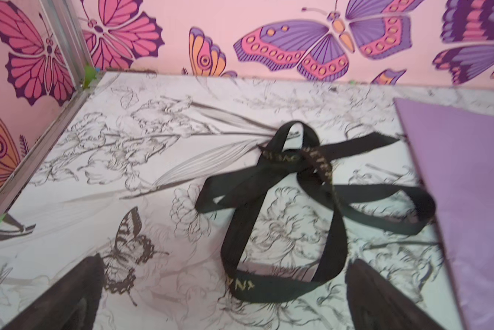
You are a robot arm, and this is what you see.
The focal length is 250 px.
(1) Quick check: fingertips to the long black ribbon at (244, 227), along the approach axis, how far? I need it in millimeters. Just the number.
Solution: 129
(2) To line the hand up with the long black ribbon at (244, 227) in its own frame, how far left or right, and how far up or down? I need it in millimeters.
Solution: right: 25; down: 113
